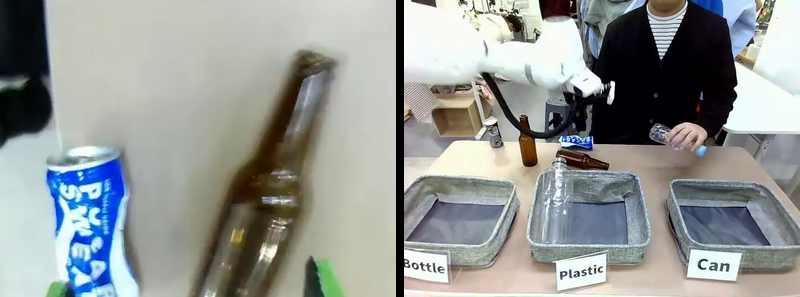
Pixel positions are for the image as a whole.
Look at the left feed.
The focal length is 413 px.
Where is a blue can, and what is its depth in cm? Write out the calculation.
Location: (92, 251)
Endpoints: (56, 242), (126, 233)
Span in the image = √((126 - 56)² + (242 - 233)²) = 71 px
True span ≈ 5.0 cm
Depth = focal length × true span / span in the image = 413 × 5.0 / 71 = 29.1 cm
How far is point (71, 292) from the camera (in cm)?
13.3
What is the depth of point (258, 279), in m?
0.249
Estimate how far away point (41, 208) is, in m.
1.372
